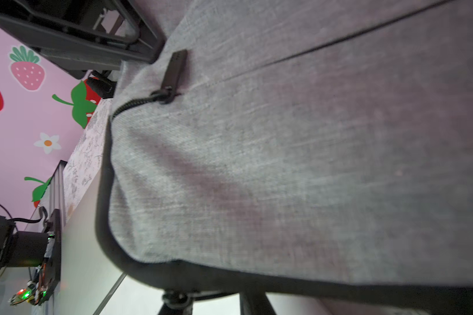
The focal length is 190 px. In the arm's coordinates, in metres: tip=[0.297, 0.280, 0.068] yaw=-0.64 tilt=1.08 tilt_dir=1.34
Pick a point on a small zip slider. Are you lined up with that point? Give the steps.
Small zip slider: pixel (177, 299)
Where the gripper would land if lowered vertically: (215, 280)
Error right in the image ≈ 0.006 m (measured parallel to the ground, though from here the point appears left of the landing spot)
Error up in the image ≈ -0.005 m
Image right, in the arm's axes = (cos(yaw), sin(yaw)) = (cos(-0.64), sin(-0.64)) = (0.802, -0.597)
Image up, in the arm's axes = (-sin(yaw), cos(yaw)) = (0.597, 0.802)
Move = error right · image right + error up · image up = 0.006 · (0.802, -0.597) + (-0.005) · (0.597, 0.802) = (0.002, -0.008) m
Target = tip + move = (0.297, 0.280) + (0.002, -0.008) = (0.299, 0.272) m
Length of the move = √(0.002² + (-0.008)²) = 0.008 m
Lined up (within 0.02 m)? 0.008 < 0.02, so yes
